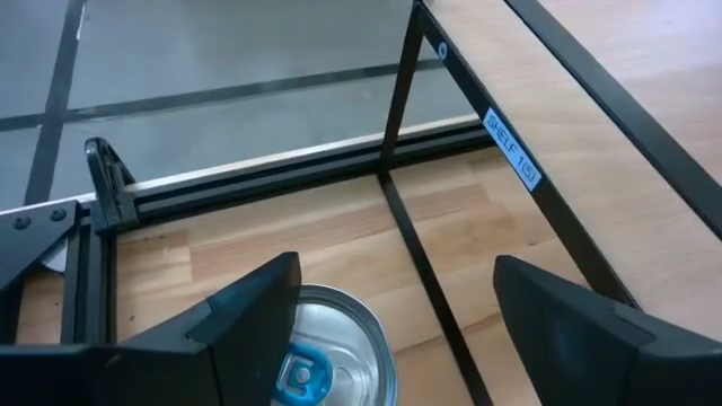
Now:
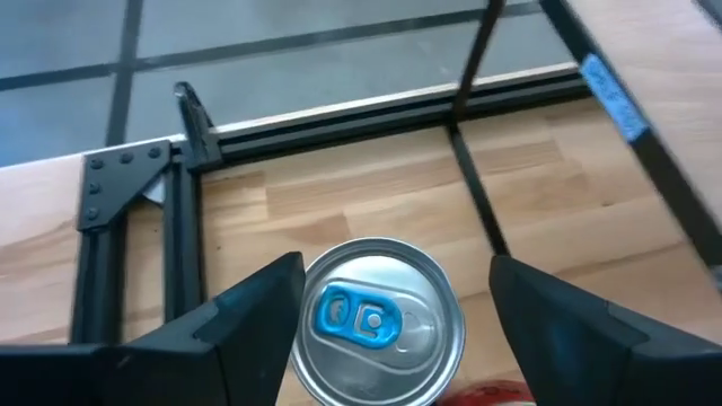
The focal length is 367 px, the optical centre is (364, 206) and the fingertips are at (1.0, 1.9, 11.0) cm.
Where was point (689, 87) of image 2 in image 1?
[574, 139]
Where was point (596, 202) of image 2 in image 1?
[523, 242]
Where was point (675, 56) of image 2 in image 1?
[559, 111]
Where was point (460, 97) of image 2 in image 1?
[387, 146]
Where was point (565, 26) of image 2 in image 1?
[465, 83]
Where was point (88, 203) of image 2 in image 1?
out of view
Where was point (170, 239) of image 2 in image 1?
[71, 312]
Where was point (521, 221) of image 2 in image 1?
[455, 266]
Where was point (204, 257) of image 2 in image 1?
[115, 330]
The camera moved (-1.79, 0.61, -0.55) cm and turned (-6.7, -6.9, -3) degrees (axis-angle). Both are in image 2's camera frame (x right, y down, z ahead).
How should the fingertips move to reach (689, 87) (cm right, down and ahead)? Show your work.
In image 1: (574, 139)
Lens distortion: small
Without the rotation = (574, 139) rotated by (6.7, 6.9, 3) degrees = (650, 99)
Disparity in x = 650 − 689 = -39 px
Pixels from centre = 650 − 364 = 286 px
Depth = (focal length × move right − pixels from centre × move ahead) / disparity = (367 × (-1.79) − 286 × (-0.55)) / (-39) = (-656.93 − (-157.3)) / (-39) = -499.63 / (-39) = 12.8 cm
Right of the camera ≈ 11.5 cm
Down from the camera ≈ -4.2 cm
From the fingertips = (right, down, depth) − fingertips = (11.5, -4.2, 12.8) − (1.0, 1.9, 11.0) = (10.5, -6.1, 1.8) cm
If I closed now, would that point be between the fingertips? no
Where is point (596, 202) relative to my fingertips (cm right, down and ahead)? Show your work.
In image 1: (523, 242)
Lens distortion: small
Without the rotation = (523, 242) rotated by (6.7, 6.9, 3) degrees = (576, 210)
Disparity in x = 576 − 596 = -20 px
Pixels from centre = 576 − 364 = 212 px
Depth = (focal length × move right − pixels from centre × move ahead) / disparity = (367 × (-1.79) − 212 × (-0.55)) / (-20) = (-656.93 − (-116.6)) / (-20) = -540.33 / (-20) = 27.0 cm
Right of the camera ≈ 17.3 cm
Down from the camera ≈ -0.3 cm
From the fingertips = (right, down, depth) − fingertips = (17.3, -0.3, 27.0) − (1.0, 1.9, 11.0) = (16.3, -2.2, 16.0) cm
If I closed now, would that point be between the fingertips? no
